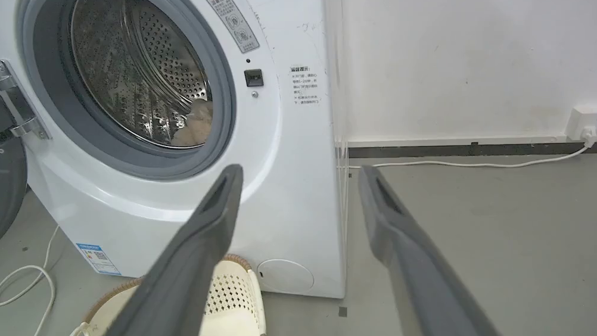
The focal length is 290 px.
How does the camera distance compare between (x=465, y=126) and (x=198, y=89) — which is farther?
(x=465, y=126)

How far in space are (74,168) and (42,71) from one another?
0.185 m

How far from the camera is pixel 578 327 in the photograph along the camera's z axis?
0.514 m

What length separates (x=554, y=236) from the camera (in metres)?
0.670

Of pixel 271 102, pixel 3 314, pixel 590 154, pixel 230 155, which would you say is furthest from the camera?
pixel 590 154

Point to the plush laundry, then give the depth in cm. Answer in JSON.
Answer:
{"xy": [197, 126], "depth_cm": 64.3}

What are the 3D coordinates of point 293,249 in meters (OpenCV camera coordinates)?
(-0.010, 0.145, 0.524)

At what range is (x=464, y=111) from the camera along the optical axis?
86.1cm

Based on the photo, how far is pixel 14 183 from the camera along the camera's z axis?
1.541ft

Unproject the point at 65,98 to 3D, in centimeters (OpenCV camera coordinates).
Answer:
(-39.4, -11.7, 46.9)

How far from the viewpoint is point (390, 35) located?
776 mm

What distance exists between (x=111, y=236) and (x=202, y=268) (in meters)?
0.659

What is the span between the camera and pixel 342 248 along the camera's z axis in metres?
0.511

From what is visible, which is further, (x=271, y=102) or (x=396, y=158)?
(x=396, y=158)

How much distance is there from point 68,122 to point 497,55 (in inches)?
38.75

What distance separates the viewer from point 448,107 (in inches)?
33.90

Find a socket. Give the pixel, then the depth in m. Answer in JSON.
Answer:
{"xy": [588, 120], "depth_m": 0.794}

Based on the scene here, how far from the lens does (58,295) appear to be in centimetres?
71.3

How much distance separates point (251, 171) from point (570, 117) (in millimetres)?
948
